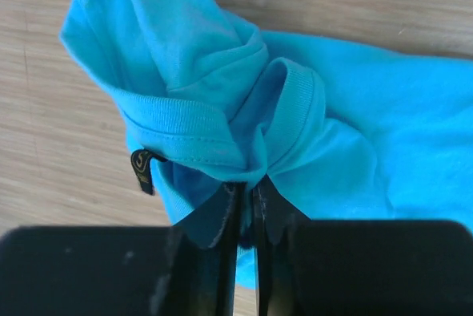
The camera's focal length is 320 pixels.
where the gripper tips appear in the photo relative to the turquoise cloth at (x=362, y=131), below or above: below
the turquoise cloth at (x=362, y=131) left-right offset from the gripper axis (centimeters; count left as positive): -5.7
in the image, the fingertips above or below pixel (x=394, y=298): above
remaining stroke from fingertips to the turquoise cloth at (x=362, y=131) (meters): 0.022
